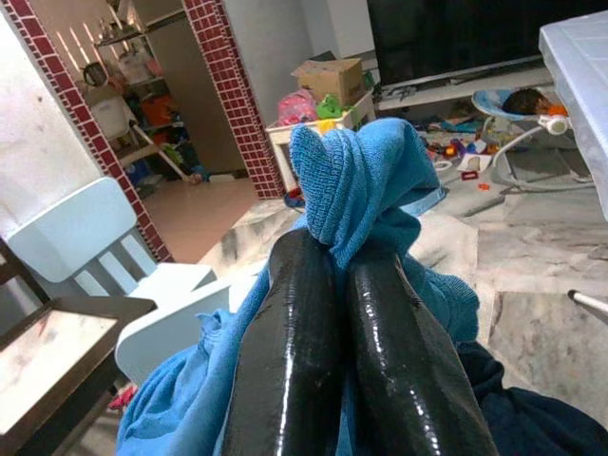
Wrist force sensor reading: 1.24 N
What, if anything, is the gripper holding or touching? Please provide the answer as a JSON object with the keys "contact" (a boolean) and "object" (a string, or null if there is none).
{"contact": true, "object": "blue cloth"}
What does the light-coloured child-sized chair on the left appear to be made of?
Plastic
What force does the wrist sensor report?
1.24 N
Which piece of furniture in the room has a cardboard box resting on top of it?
The small white table
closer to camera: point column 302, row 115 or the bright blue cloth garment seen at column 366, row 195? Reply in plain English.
That would be the bright blue cloth garment seen at column 366, row 195.
